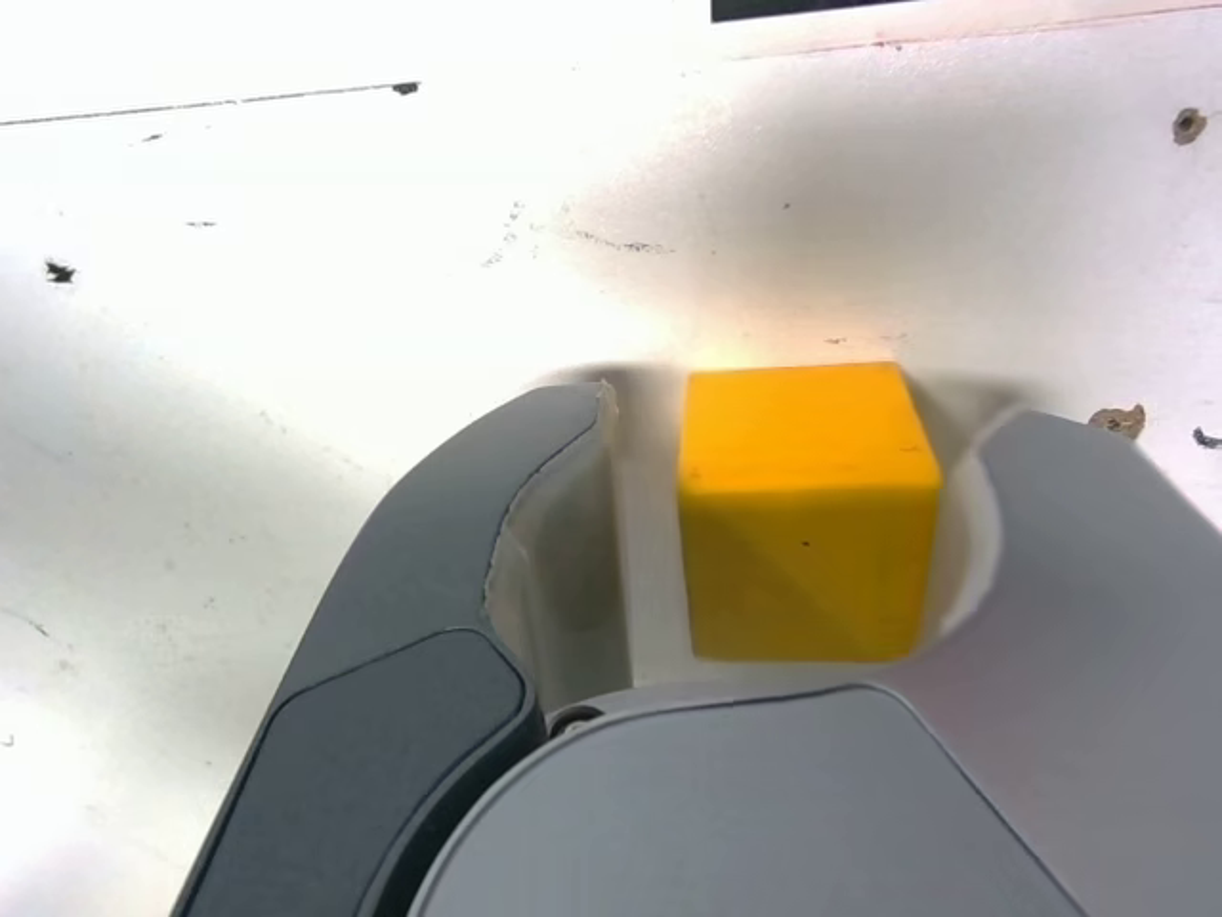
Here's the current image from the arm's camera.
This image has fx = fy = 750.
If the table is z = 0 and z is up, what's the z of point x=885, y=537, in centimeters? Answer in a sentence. Point x=885, y=537 is 4.3 cm above the table.
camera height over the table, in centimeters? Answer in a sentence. The lens's height over the table is 13.6 cm.
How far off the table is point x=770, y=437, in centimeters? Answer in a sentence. Point x=770, y=437 is 2.8 cm above the table.
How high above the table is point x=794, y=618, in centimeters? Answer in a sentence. Point x=794, y=618 is 4.4 cm above the table.
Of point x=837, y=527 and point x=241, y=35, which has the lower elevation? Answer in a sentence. The one that's lower is point x=241, y=35.
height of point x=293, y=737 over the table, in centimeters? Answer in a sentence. Relative to the table, the height of point x=293, y=737 is 9.7 cm.
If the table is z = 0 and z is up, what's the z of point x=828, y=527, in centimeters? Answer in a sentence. Measured up from the table, point x=828, y=527 is at 4.3 cm.
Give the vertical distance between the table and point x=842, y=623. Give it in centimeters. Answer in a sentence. Relative to the table, the height of point x=842, y=623 is 4.4 cm.
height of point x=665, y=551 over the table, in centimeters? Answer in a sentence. Point x=665, y=551 is 0.0 cm above the table.
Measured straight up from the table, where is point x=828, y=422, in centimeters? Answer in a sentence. Measured up from the table, point x=828, y=422 is at 2.5 cm.
